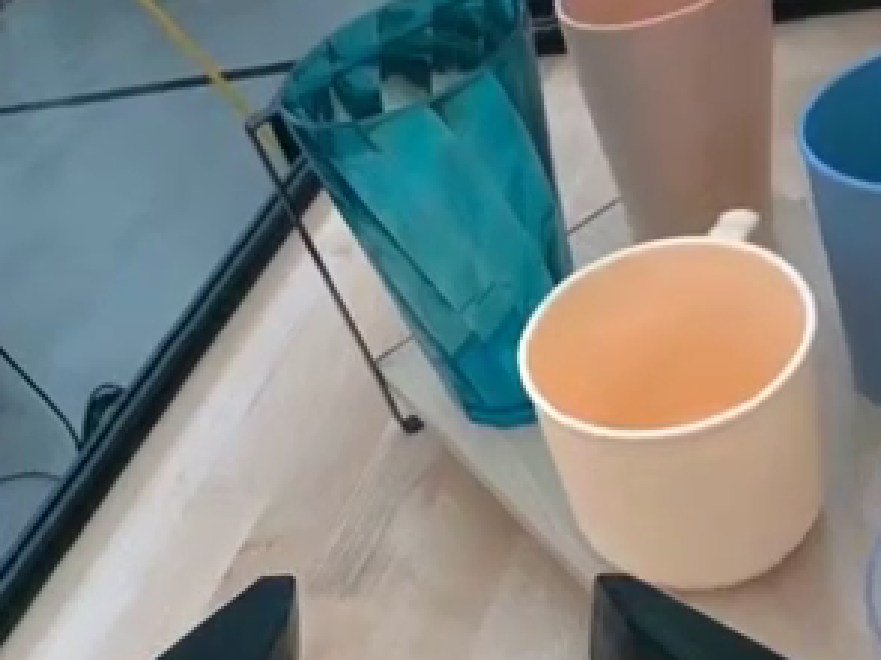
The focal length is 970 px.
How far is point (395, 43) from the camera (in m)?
0.355
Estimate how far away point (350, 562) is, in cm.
45.1
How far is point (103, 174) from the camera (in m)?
2.970
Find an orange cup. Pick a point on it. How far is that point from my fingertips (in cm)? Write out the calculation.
Where the fingertips would meet: pixel (449, 626), depth ~ 11.0 cm
Orange cup: pixel (667, 371), depth ~ 33.0 cm
Ahead = object depth - fingertip depth = 33.0 - 11.0 = 22.0 cm
Right of the fingertips ~ 9.5 cm
Down from the fingertips ~ -4.8 cm
Straight-line distance = sqrt(ahead**2 + right**2 + down**2) = sqrt(22.0**2 + 9.5**2 + (-4.8)**2) = 24.4 cm
